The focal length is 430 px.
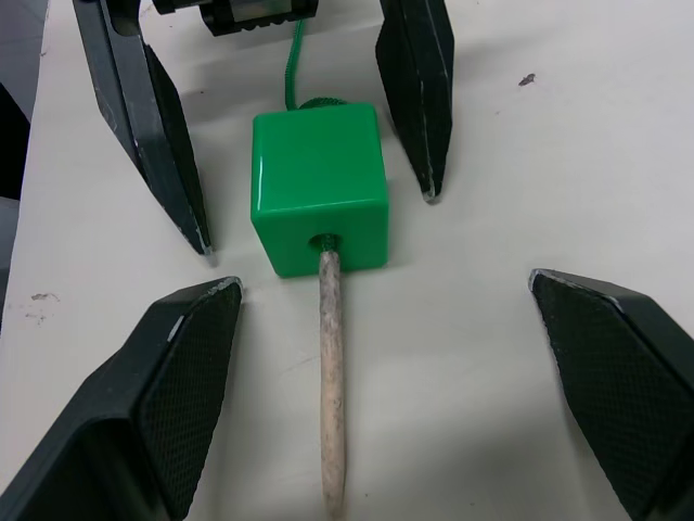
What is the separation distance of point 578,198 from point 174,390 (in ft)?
0.36

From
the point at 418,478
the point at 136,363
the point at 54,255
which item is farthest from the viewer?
the point at 54,255

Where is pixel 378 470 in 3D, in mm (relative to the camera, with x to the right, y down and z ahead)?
(6, 43, 85)

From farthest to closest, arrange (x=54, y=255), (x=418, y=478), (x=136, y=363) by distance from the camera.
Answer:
(x=54, y=255) → (x=418, y=478) → (x=136, y=363)

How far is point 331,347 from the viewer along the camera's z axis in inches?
3.51

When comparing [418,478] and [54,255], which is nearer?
[418,478]

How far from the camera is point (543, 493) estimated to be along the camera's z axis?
0.267 ft

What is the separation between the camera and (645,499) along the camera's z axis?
63 mm

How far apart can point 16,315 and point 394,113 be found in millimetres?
113

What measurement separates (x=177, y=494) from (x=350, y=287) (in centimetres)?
5.6

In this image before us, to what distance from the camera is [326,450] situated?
0.270ft

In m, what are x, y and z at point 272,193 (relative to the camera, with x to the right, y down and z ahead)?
(-0.015, -0.013, 0.087)

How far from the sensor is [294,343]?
100mm

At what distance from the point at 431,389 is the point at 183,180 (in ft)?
0.25

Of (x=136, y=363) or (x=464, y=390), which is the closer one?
(x=136, y=363)

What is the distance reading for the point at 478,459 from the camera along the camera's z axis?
8.5 cm

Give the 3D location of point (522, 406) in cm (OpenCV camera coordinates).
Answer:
(3.7, 3.2, 9.0)

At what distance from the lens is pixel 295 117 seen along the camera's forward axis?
3.75 inches

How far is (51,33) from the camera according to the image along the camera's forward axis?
0.17 metres

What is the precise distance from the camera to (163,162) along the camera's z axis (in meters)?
0.10

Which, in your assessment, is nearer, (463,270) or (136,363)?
(136,363)

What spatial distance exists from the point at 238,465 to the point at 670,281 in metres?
0.11
